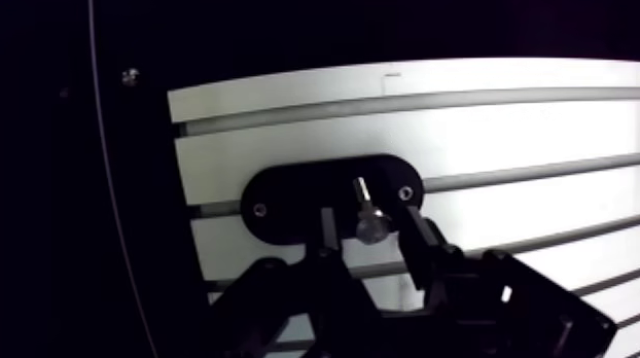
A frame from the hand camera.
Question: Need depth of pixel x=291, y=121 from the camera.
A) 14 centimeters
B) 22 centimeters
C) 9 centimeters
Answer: B) 22 centimeters

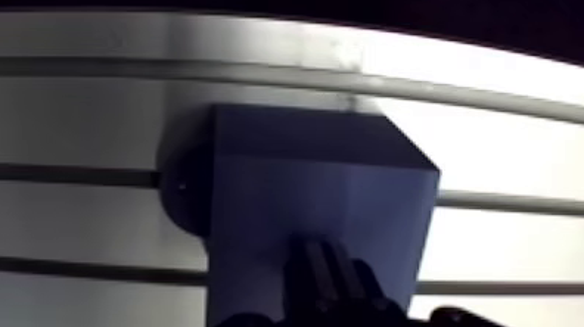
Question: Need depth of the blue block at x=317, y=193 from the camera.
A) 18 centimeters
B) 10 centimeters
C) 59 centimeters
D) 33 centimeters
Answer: A) 18 centimeters

